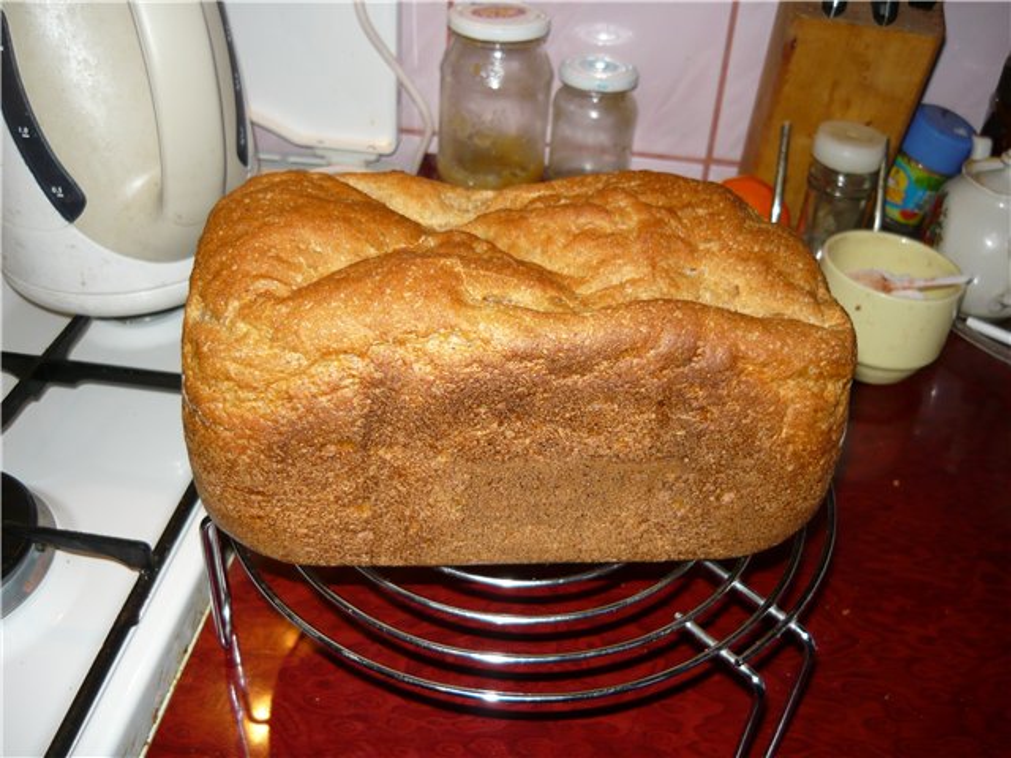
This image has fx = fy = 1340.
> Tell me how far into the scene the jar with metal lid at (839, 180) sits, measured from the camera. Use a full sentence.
From the lens, the jar with metal lid at (839, 180) is about 25.3 in away.
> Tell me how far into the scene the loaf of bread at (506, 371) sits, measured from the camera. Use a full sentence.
From the lens, the loaf of bread at (506, 371) is about 17.9 in away.
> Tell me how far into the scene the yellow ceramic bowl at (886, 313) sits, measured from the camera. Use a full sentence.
From the lens, the yellow ceramic bowl at (886, 313) is about 23.4 in away.
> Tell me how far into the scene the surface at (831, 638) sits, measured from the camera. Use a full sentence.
From the lens, the surface at (831, 638) is about 20.4 in away.
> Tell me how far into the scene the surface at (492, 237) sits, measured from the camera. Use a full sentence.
From the lens, the surface at (492, 237) is about 19.0 in away.
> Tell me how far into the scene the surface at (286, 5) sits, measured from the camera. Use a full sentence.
From the lens, the surface at (286, 5) is about 26.2 in away.
